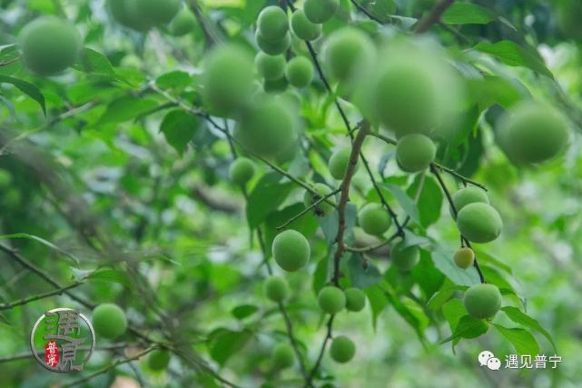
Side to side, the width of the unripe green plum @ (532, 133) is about 3.0 centimeters.
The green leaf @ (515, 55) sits 56.7 centimeters from the camera.
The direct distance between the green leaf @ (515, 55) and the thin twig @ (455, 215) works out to 9.5 centimeters.
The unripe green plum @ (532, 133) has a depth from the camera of 42.4 centimeters.
